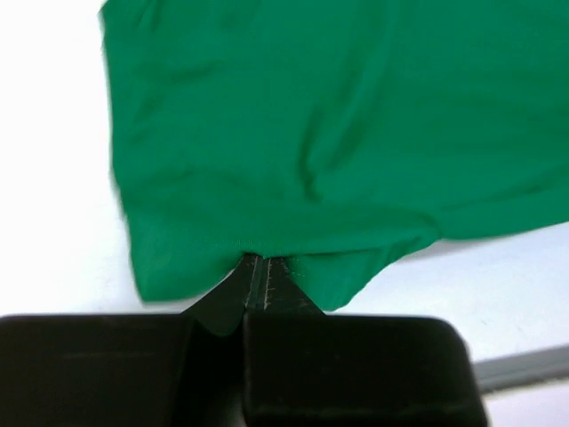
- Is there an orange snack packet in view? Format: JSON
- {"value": false}
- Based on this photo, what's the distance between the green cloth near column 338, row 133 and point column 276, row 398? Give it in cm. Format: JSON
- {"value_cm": 24}
